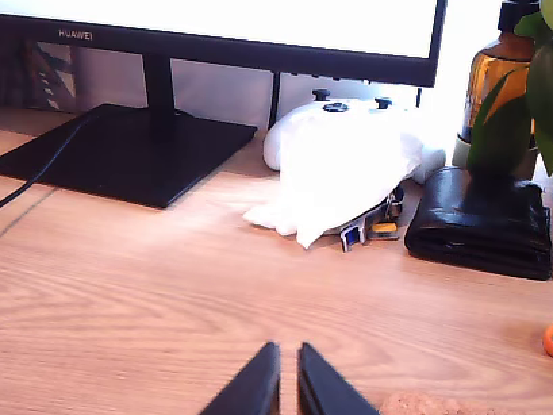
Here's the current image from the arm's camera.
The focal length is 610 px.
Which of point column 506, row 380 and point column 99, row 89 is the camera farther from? point column 99, row 89
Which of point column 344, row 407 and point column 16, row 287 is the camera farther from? point column 16, row 287
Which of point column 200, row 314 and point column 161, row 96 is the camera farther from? point column 161, row 96
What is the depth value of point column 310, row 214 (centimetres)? 46.7
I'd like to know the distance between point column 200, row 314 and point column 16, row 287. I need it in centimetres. 13.1
